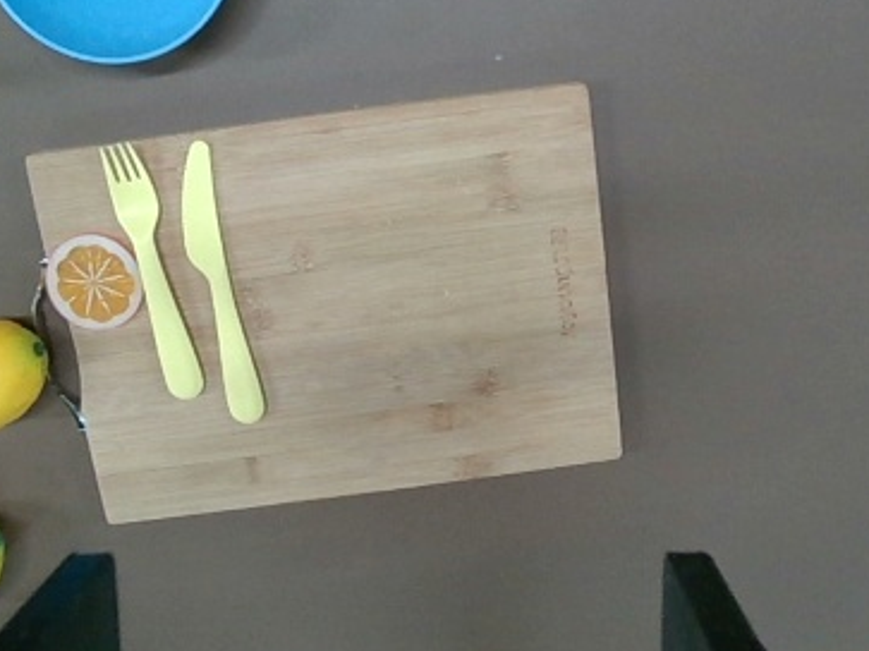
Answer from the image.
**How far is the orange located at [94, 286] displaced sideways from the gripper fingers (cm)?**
20.1 cm left

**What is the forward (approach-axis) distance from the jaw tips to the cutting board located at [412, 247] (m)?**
roughly 0.392 m

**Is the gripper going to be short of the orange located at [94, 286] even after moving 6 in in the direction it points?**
yes

